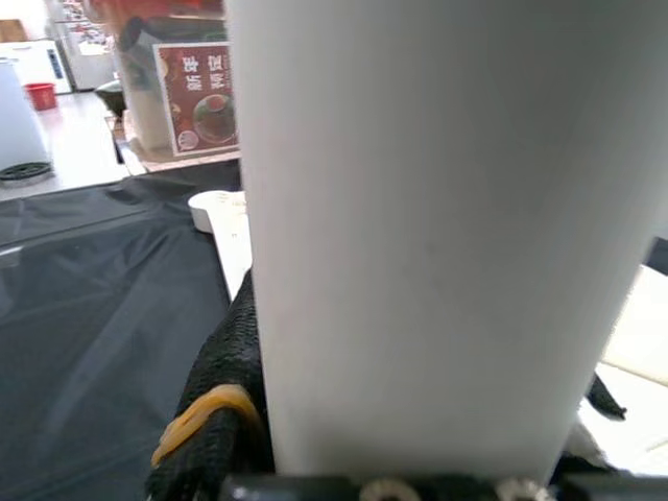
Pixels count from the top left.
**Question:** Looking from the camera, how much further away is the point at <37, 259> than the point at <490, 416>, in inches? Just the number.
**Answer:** 15.5

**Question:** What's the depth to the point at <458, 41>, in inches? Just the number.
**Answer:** 1.5

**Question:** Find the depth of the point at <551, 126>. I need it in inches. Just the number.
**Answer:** 1.6

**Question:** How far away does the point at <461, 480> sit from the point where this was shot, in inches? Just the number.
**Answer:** 2.4

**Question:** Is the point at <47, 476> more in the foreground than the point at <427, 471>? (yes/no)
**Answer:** No

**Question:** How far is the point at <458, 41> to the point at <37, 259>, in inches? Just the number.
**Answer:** 21.0

